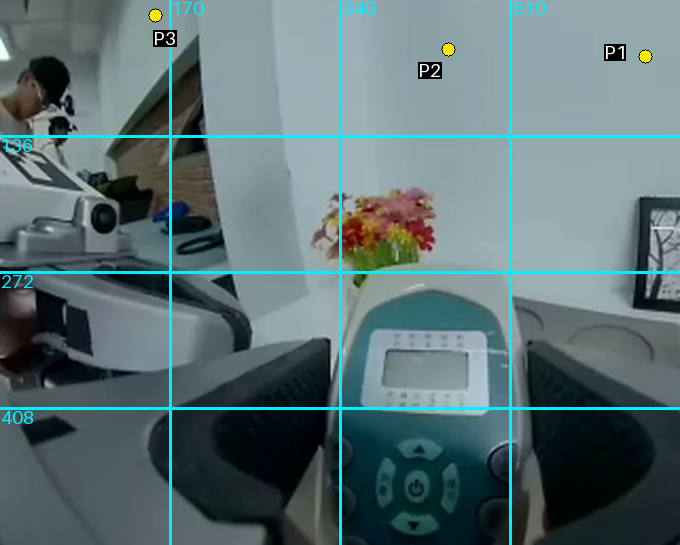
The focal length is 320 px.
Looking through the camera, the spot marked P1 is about twenty-two centimetres away.
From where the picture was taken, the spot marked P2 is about forty-one centimetres away.
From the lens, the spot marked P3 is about one hundred sixteen centimetres away.
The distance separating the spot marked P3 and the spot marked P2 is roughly one hundred fifty-two centimetres.
